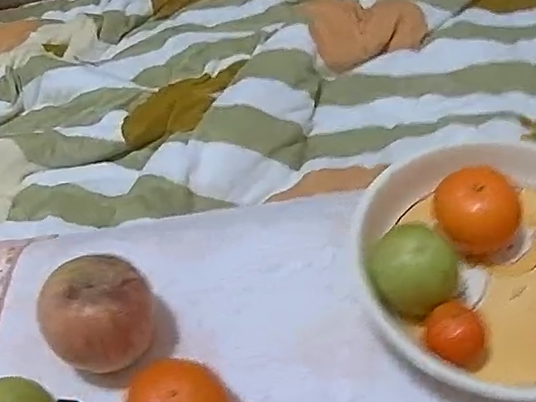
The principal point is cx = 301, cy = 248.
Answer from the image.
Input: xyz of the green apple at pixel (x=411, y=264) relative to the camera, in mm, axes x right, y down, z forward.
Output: (57, 3, 296)
